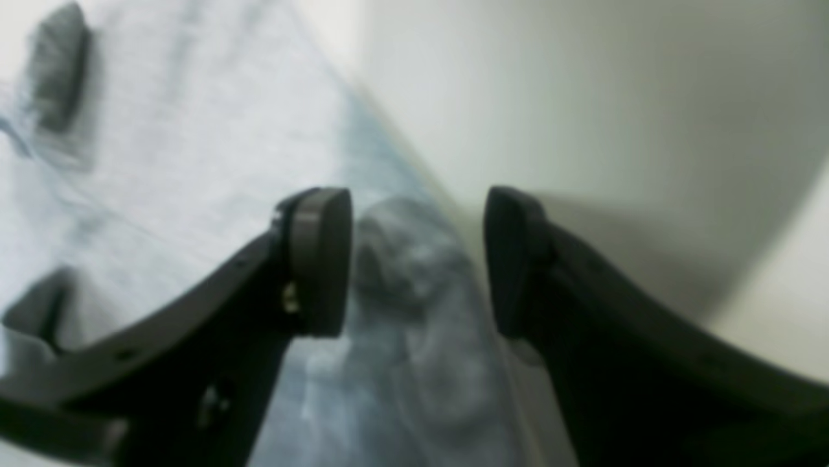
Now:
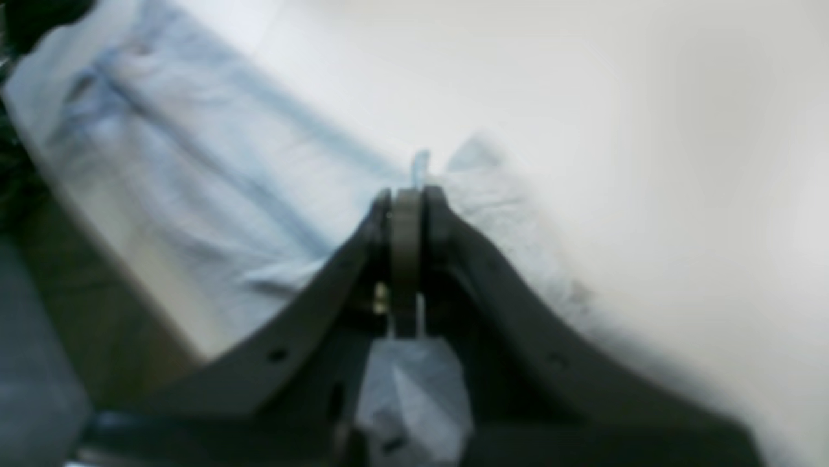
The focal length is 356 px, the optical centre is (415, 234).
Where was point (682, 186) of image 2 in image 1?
[110, 196]
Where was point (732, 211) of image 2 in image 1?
[153, 209]
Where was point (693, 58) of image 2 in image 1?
[93, 24]
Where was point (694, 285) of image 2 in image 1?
[138, 316]
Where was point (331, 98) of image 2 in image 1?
out of view
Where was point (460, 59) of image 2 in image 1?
out of view
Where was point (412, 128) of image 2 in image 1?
out of view
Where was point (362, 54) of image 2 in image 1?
out of view
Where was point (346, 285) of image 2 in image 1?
on the gripper
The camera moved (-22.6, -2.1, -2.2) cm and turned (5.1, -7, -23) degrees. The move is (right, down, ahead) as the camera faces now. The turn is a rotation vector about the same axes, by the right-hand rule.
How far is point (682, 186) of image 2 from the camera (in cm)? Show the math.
Same point in image 1: (110, 196)
Lens distortion: small
With the camera's turn undone = (110, 196) rotated by (-5.1, 7, 23) degrees = (210, 133)
Disparity in x = 210 - 682 = -472 px
Pixels from centre = 210 - 415 = -205 px
Depth = (focal length · move right - pixels from centre · move ahead) / disparity = (356 · (-22.6) - (-205) · (-2.2)) / (-472) = (-8045.6 - 451) / (-472) = -8496.6 / (-472) = 18.0 cm
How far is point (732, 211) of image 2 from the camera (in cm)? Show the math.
Same point in image 1: (153, 209)
Lens distortion: small
With the camera's turn undone = (153, 209) rotated by (-5.1, 7, 23) degrees = (238, 157)
Disparity in x = 238 - 732 = -494 px
Pixels from centre = 238 - 415 = -177 px
Depth = (focal length · move right - pixels from centre · move ahead) / disparity = (356 · (-22.6) - (-177) · (-2.2)) / (-494) = (-8045.6 - 389.4) / (-494) = -8435 / (-494) = 17.1 cm
